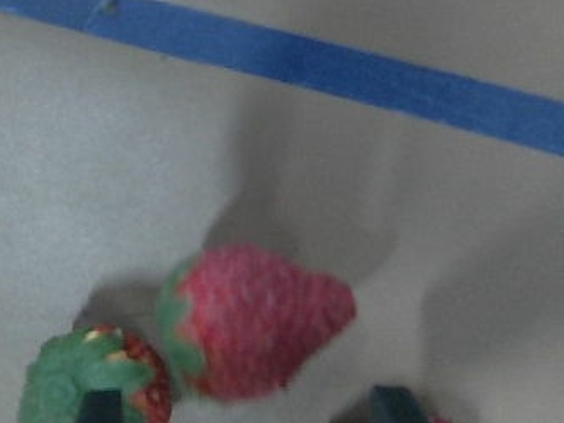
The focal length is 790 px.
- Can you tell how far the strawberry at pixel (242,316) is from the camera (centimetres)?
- Close to 15.6 centimetres.
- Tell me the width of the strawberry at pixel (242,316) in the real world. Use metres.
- It's about 0.041 metres across.
